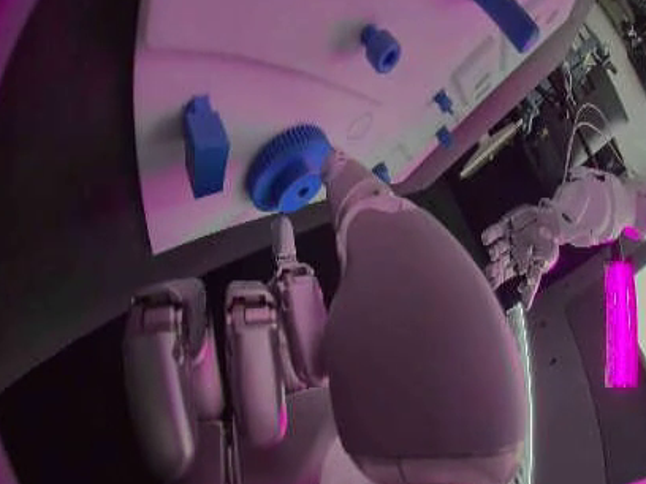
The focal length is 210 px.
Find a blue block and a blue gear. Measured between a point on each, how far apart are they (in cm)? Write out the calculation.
Blue block: pixel (208, 146), depth ≈ 5.7 cm
Blue gear: pixel (284, 174), depth ≈ 11.9 cm
Offset across the image ≈ 1.5 cm
Depth offset = 11.9 − 5.7 = 6.2 cm
Distance = √(offset across the image² + depth offset²) = √(1.5² + 6.2²) = 6.4 cm
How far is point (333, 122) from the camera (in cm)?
13.1
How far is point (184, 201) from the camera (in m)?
0.099
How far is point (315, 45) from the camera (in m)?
0.074
